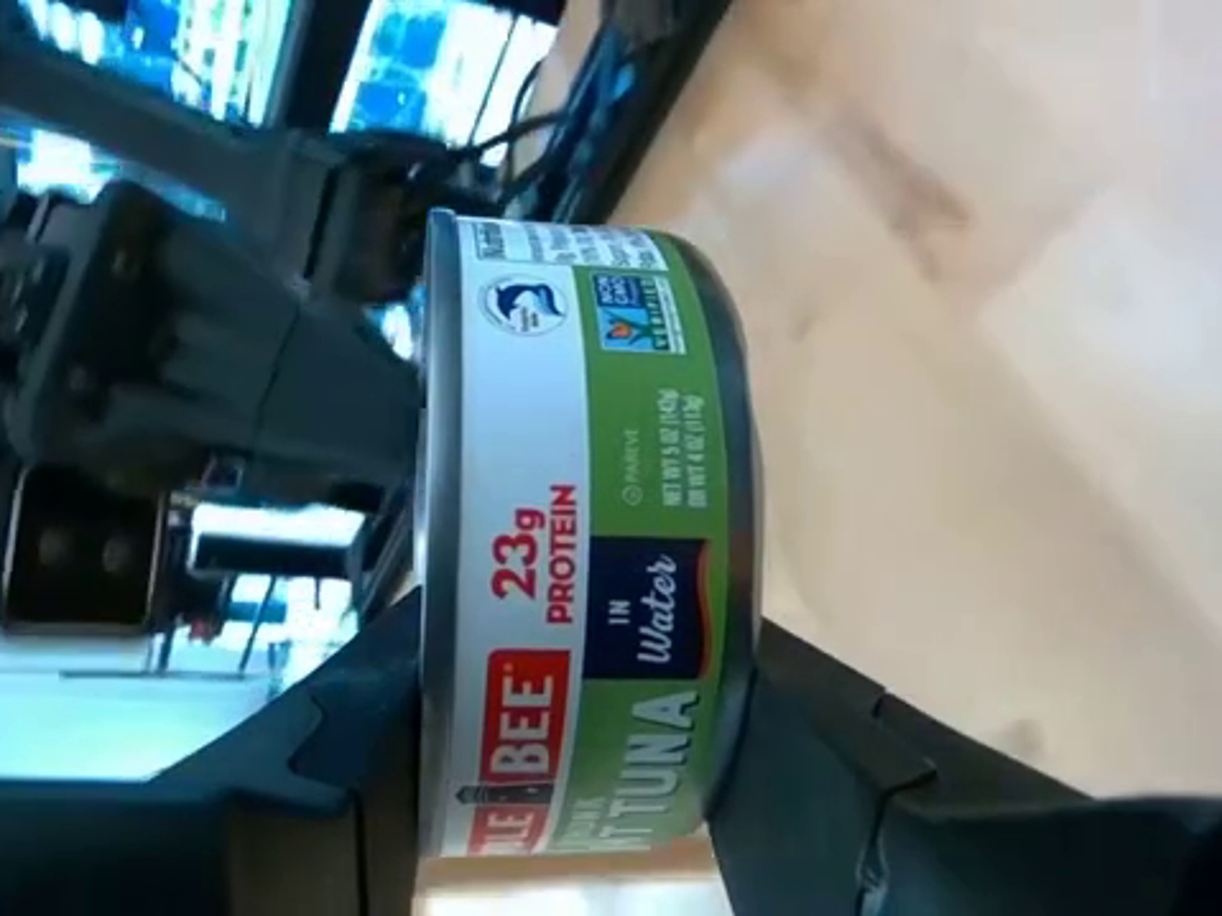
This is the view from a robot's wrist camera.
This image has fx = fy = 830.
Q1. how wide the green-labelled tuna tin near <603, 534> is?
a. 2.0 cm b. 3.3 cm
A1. b

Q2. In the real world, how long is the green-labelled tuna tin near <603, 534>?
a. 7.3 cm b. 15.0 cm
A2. a

